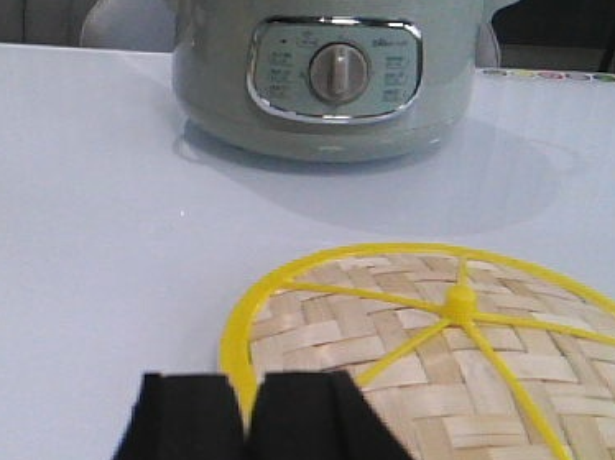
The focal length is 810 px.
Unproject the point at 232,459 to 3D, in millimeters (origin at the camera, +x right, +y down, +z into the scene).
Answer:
(-9, 27, 95)

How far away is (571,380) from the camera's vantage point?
361 millimetres

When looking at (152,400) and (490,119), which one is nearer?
(152,400)

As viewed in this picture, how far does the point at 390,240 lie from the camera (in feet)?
1.732

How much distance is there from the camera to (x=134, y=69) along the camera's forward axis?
80.2 cm

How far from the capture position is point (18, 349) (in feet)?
1.304

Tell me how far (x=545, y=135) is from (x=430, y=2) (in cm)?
20.8

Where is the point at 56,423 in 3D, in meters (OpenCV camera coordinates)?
(-0.111, 0.086, 0.355)

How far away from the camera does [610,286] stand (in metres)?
0.499

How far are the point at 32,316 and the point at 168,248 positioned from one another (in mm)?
101

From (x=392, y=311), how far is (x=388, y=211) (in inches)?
7.15

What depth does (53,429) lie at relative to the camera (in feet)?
1.151

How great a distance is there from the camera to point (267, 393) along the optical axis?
0.110 metres

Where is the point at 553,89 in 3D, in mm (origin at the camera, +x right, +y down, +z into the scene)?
(243, -140, 830)

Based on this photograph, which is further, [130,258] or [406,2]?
[406,2]

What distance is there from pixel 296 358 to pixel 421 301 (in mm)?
68

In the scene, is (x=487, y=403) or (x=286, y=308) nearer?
(x=487, y=403)

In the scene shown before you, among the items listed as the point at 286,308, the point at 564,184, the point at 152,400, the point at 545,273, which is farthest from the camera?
the point at 564,184

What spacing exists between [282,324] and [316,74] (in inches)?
8.43

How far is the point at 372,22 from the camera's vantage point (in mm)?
543

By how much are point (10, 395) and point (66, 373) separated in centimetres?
2.8

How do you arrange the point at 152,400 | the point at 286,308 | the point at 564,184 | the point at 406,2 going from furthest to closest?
the point at 564,184 → the point at 406,2 → the point at 286,308 → the point at 152,400

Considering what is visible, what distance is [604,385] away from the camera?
364 mm
